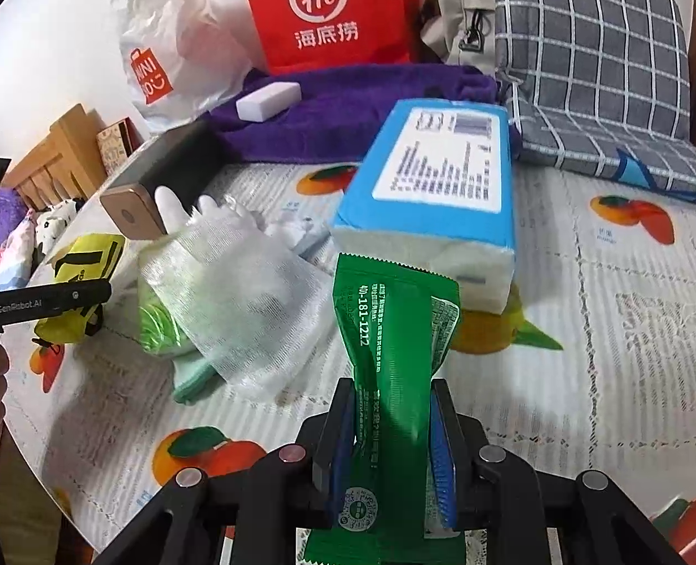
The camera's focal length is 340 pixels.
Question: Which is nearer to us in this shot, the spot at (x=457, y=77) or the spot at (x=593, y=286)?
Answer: The spot at (x=593, y=286).

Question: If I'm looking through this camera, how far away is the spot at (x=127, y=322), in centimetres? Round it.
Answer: 23 cm.

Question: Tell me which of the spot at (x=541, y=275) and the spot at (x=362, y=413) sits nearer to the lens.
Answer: The spot at (x=362, y=413).

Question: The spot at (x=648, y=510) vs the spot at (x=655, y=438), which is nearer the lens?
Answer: The spot at (x=648, y=510).

